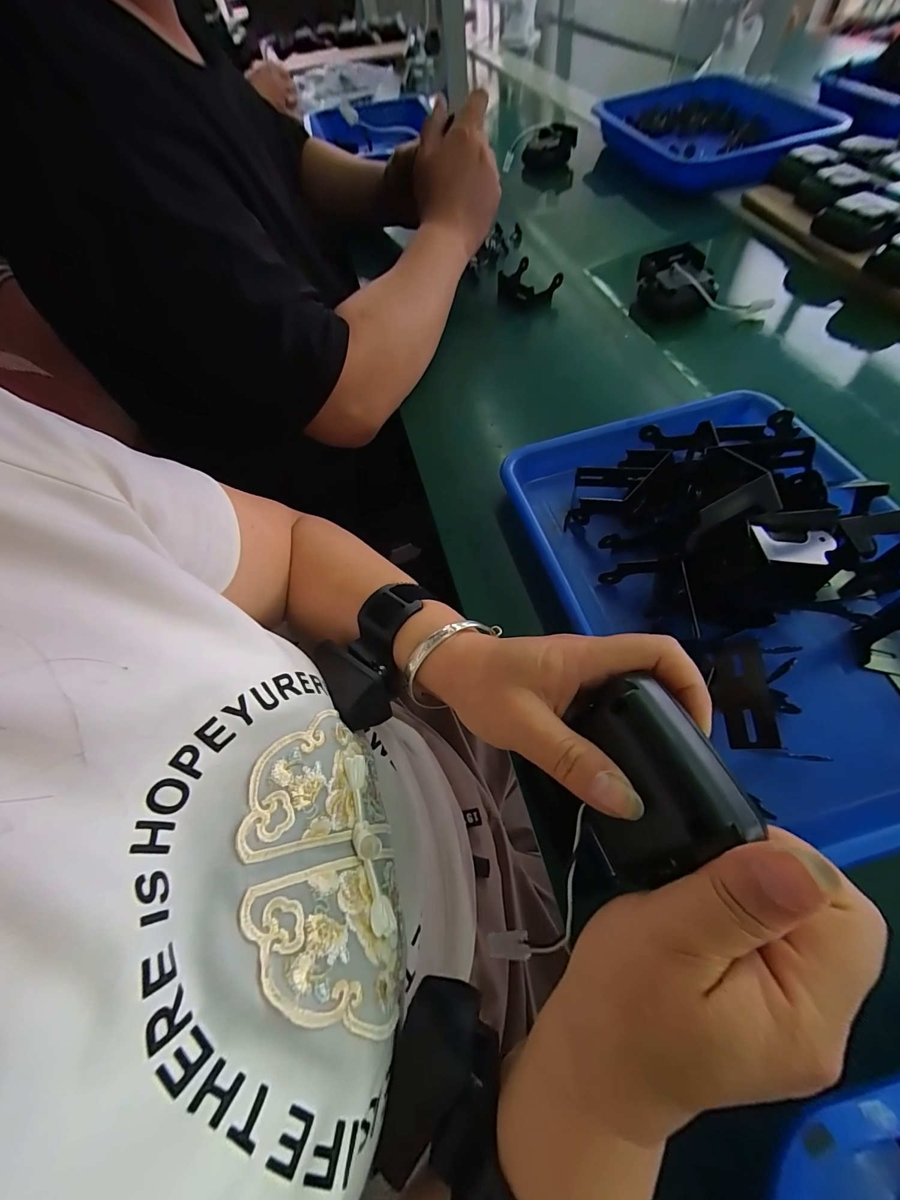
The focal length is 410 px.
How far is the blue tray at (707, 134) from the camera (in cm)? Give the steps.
Edge pixels: (624, 162), (845, 114)
Physical size ≈ 36.4 cm
Size in the image = √((845 − 624)² + (162 − 114)²) = 226 px
Depth = focal length × physical size / size in the image = 410 × 36.4 / 226 = 66.0 cm
